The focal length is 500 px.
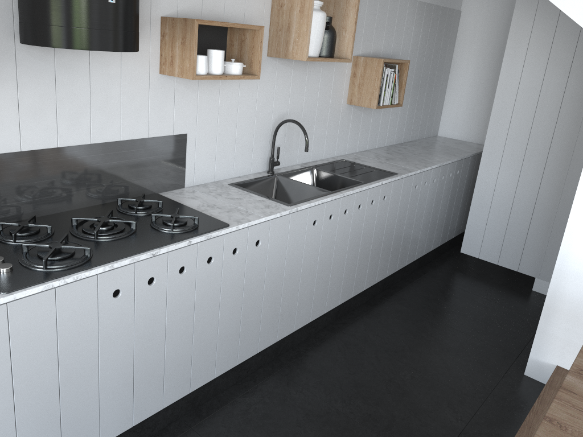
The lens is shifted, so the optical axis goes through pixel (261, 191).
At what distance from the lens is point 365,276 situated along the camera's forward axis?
3.38 metres

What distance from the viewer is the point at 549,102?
361 cm

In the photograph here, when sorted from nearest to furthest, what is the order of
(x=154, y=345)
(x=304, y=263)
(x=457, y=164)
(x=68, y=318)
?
(x=68, y=318), (x=154, y=345), (x=304, y=263), (x=457, y=164)

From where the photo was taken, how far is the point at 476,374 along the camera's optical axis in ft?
9.26

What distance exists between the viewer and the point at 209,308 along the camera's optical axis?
7.40 feet

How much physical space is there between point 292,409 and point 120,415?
2.75 feet

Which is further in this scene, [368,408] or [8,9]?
[368,408]

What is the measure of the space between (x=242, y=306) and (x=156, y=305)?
0.55 metres

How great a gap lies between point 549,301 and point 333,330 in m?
1.20

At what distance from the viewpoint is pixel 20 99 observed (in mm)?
1964

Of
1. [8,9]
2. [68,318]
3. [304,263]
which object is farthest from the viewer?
[304,263]

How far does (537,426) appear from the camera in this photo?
2263 millimetres

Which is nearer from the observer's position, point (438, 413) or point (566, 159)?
point (438, 413)

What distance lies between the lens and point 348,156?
3824mm

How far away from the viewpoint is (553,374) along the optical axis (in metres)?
2.64

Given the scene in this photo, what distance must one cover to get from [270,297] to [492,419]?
125cm

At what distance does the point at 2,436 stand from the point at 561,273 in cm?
264

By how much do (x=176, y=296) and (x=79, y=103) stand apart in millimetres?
920

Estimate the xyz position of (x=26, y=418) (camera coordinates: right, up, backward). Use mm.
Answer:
(-793, -766, -1696)

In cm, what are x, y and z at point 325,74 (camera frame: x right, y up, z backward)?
(43, 79, -341)

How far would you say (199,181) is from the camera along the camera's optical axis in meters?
2.79

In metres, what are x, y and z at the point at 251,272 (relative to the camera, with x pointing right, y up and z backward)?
(-0.05, -0.39, -2.42)

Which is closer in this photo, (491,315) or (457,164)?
(491,315)
